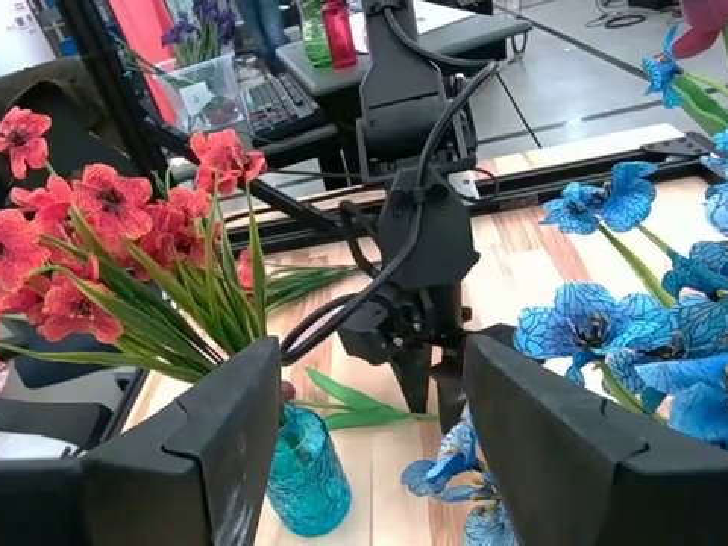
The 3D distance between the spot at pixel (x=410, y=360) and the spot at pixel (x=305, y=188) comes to 59 cm.
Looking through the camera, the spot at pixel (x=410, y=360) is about 41 cm away.
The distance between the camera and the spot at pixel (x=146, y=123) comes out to 64 cm.
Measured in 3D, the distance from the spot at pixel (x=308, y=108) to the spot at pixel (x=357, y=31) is 21 cm.
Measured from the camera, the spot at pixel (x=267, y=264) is 74 cm away.
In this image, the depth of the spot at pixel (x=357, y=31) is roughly 106 cm.
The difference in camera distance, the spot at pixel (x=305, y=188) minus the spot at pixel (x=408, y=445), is 50 cm.
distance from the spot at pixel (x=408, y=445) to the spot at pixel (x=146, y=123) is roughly 52 cm
